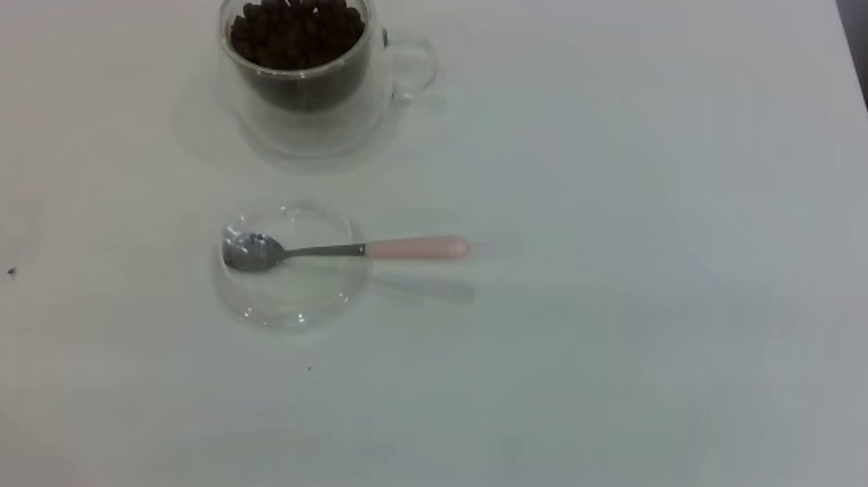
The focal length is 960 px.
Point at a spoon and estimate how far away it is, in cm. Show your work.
Pixel: (247, 252)
Edges: (223, 252), (467, 252)
Apparent size = 467 − 223 = 244 px
Real size ≈ 14.0 cm
Depth = focal length × real size ÷ apparent size = 960 × 14.0 ÷ 244 = 55.1 cm
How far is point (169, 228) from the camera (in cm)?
56.8
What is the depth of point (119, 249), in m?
0.56
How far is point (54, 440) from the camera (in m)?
0.51
